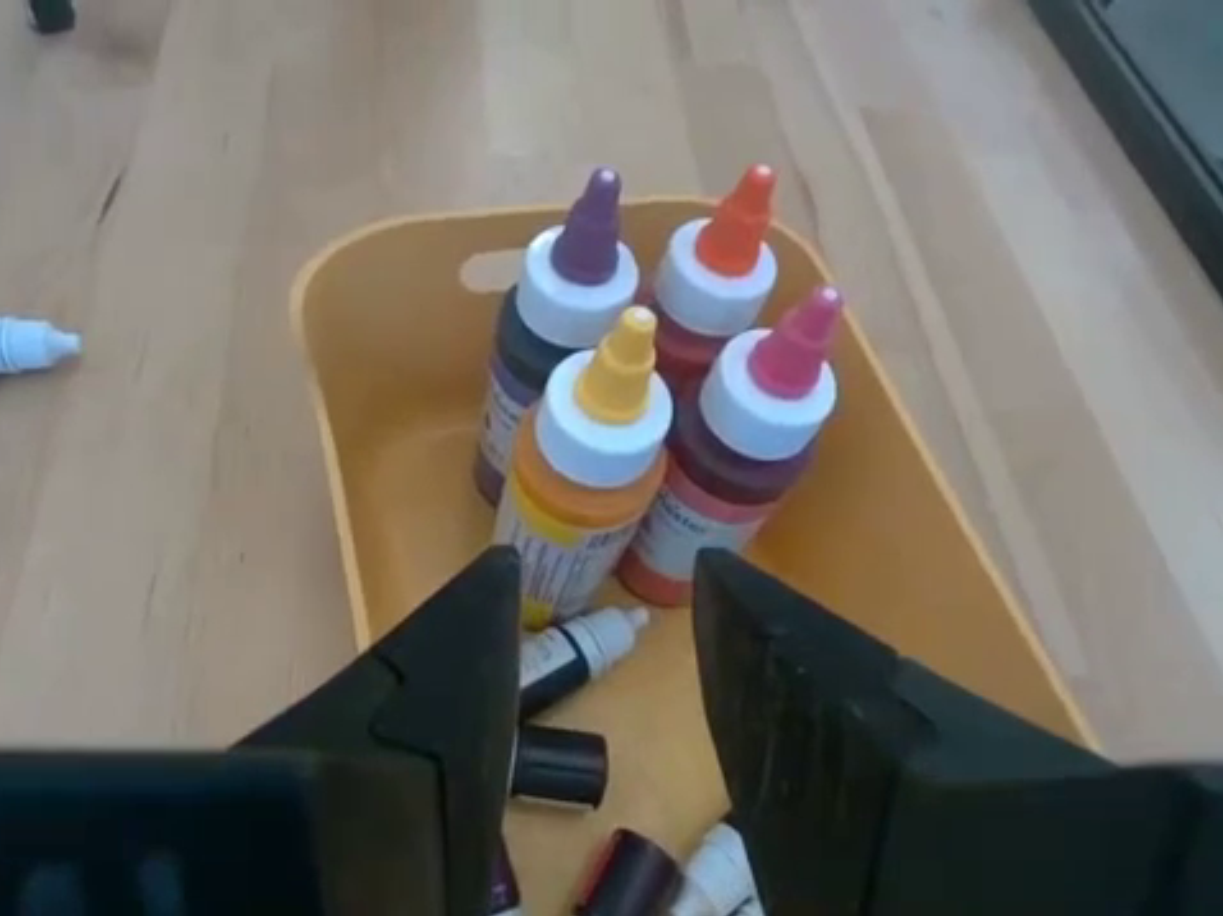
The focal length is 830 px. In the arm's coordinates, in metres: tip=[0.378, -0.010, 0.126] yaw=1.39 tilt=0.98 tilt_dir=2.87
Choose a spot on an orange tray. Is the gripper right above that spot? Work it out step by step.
Orange tray: pixel (315, 282)
Going straight down, the gripper lands at: (504, 816)
Gap right in the image ≈ -0.058 m
Gap up in the image ≈ 0.103 m
Image right, in the arm's axes = (cos(yaw), sin(yaw)) = (cos(1.39), sin(1.39)) = (0.180, 0.984)
Image up, in the arm's axes = (-sin(yaw), cos(yaw)) = (-0.984, 0.180)
Move = gap right × image right + gap up × image up = -0.058 × (0.180, 0.984) + 0.103 × (-0.984, 0.180) = (-0.112, -0.039) m
New position = tip + move = (0.378, -0.010) + (-0.112, -0.039) = (0.266, -0.049) m
Distance to move = √((-0.112)² + (-0.039)²) = 0.119 m
Lined up (within 0.02 m)? 0.119 ≥ 0.02, so no
